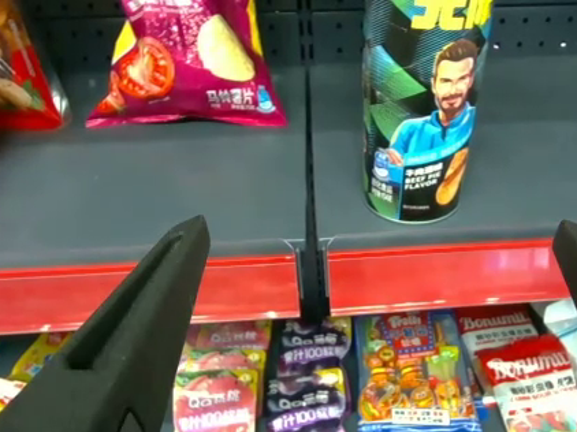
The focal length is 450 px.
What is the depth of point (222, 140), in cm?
36.4
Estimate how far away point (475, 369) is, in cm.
64.3
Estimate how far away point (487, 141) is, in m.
0.359
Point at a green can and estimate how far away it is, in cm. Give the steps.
Location: (427, 111)
Endpoints: (364, 112), (476, 112)
Size in the image = 476 - 364 = 112 px
Real size: about 6.1 cm
Depth = focal length * real size / size in the image = 450 * 6.1 / 112 = 24.5 cm
